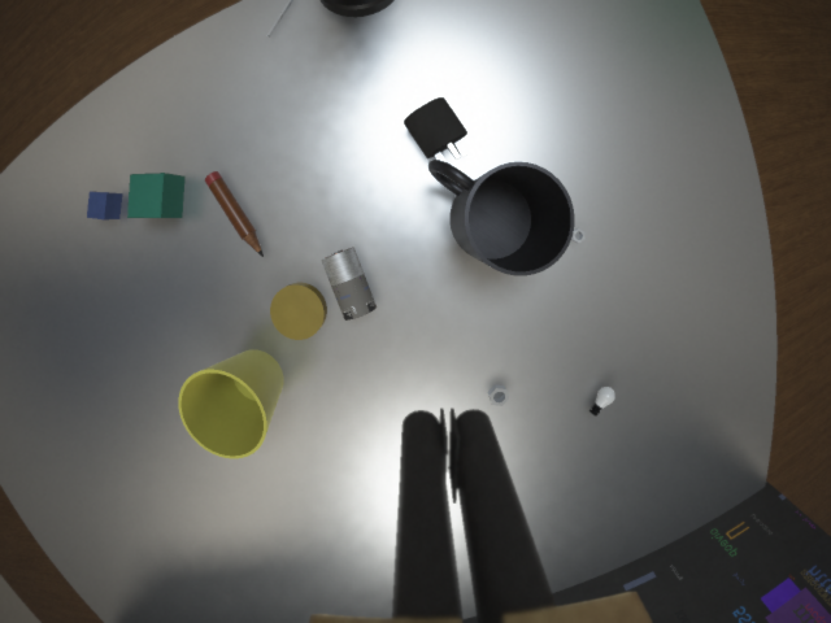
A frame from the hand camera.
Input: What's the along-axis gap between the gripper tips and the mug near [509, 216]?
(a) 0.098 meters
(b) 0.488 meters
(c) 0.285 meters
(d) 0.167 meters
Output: c
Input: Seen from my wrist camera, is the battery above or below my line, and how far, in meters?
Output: Up by 0.007 meters.
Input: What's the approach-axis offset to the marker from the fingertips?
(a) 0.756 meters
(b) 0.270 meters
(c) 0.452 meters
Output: b
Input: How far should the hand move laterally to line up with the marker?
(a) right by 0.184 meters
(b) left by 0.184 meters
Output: b
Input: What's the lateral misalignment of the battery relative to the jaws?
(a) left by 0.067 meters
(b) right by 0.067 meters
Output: a
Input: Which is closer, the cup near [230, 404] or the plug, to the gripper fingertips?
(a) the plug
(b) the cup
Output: a
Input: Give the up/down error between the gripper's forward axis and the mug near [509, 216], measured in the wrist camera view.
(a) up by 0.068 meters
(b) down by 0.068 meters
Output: a
